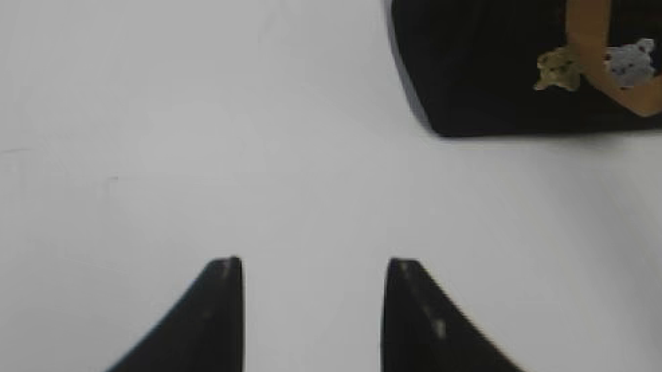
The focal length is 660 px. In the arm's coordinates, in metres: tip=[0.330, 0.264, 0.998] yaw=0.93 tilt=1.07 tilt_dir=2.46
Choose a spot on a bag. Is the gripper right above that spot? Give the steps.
Bag: pixel (516, 4)
Going straight down, the gripper lands: below the image
Offset right in the image ≈ 0.104 m
Offset up in the image ≈ 0.200 m
Image right, in the arm's axes = (cos(yaw), sin(yaw)) = (cos(0.93), sin(0.93)) = (0.598, 0.802)
Image up, in the arm's axes = (-sin(yaw), cos(yaw)) = (-0.802, 0.598)
Move = offset right × image right + offset up × image up = 0.104 × (0.598, 0.802) + 0.200 × (-0.802, 0.598) = (-0.098, 0.203) m
New position = tip + move = (0.330, 0.264) + (-0.098, 0.203) = (0.232, 0.467) m
Distance to move = √((-0.098)² + 0.203²) = 0.225 m
Lined up (within 0.02 m)? 0.225 ≥ 0.02, so no
